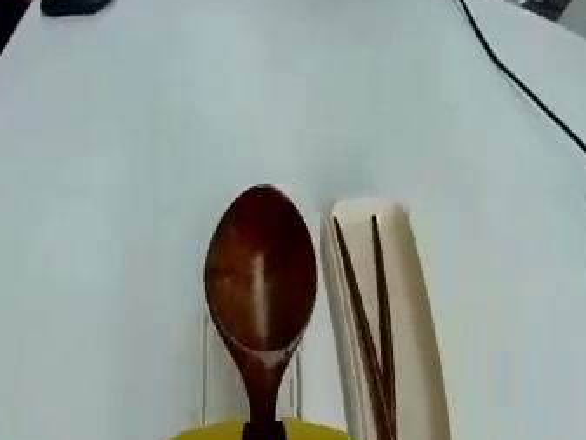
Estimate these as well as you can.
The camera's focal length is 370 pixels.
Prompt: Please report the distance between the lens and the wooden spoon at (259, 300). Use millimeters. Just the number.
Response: 129

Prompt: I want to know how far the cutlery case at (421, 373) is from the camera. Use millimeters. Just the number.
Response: 180

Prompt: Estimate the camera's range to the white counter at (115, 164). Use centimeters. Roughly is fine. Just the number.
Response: 23

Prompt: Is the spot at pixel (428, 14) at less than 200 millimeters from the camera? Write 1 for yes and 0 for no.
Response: 0

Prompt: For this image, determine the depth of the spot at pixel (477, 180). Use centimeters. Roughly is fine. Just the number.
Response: 27

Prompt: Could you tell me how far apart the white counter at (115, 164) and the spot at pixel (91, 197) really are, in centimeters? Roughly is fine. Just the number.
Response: 3

